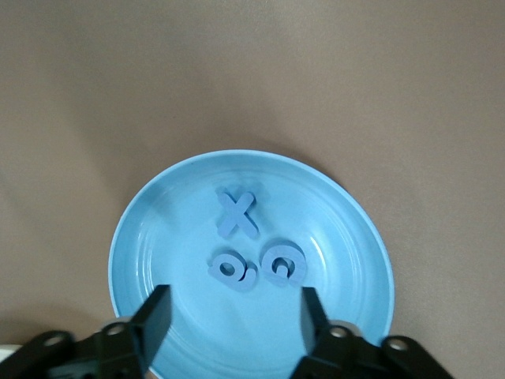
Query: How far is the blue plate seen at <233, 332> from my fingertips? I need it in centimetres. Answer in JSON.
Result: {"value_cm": 8.8}
